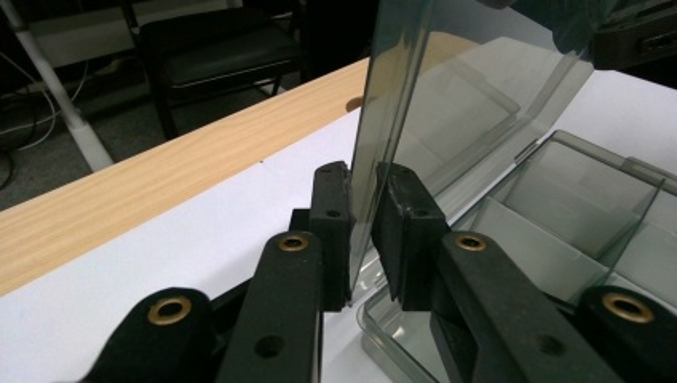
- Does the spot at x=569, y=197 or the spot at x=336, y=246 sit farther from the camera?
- the spot at x=569, y=197
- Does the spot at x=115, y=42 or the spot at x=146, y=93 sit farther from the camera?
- the spot at x=146, y=93
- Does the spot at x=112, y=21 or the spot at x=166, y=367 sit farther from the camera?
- the spot at x=112, y=21
